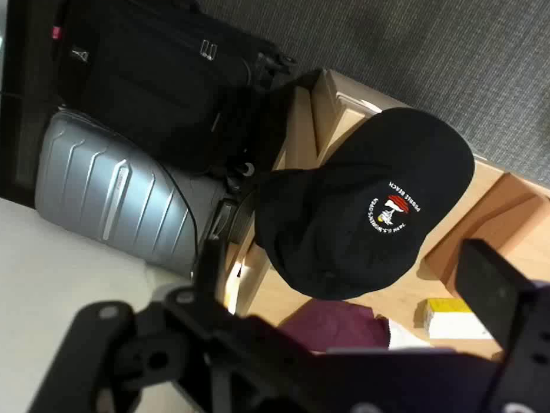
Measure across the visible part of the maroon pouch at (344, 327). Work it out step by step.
Actual size ~ 16.3 cm
Endpoints: (282, 323), (389, 331)
Size in the image = sqrt((389 - 282)**2 + (331 - 323)**2) = 107 px
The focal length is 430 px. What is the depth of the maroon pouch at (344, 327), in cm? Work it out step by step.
Distance = focal length * actual size / size in the image = 430 * 16.3 / 107 = 65.5 cm
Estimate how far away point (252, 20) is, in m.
1.18
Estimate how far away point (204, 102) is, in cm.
105.1
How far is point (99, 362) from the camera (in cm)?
9.0
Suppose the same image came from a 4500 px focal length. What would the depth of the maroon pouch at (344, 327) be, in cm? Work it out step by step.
Distance = focal length * actual size / size in the image = 4500 * 16.3 / 107 = 685.5 cm
